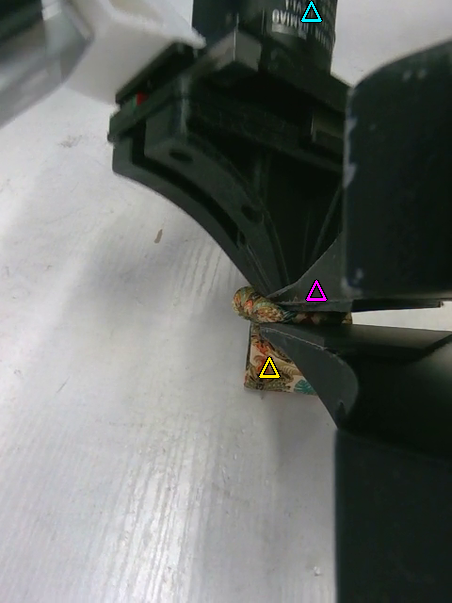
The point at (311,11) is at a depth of 12.5 cm.
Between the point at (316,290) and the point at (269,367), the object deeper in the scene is the point at (269,367).
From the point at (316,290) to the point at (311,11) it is 10.2 cm.
